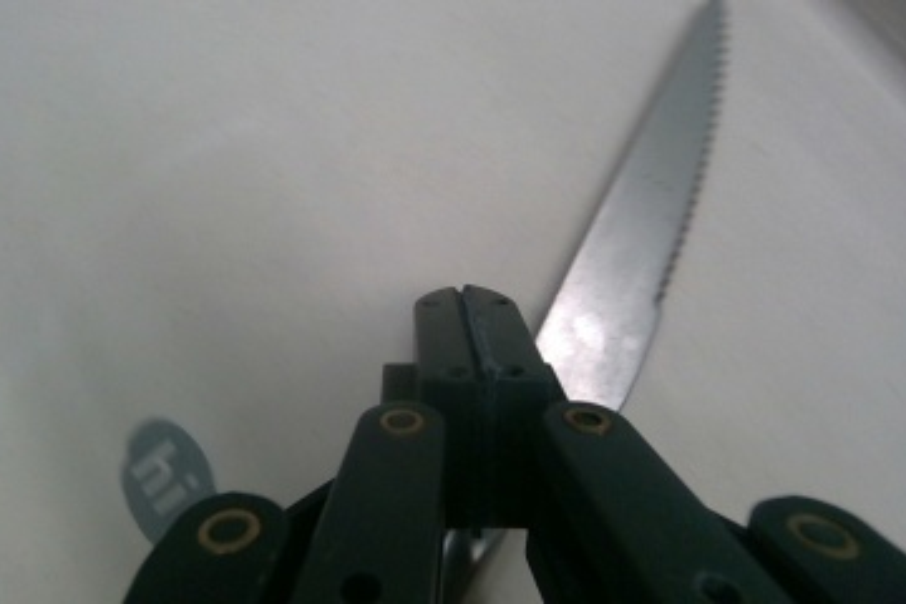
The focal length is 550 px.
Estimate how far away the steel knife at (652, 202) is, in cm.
10.9
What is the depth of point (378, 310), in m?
0.11
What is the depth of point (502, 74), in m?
0.12
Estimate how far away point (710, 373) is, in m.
0.10
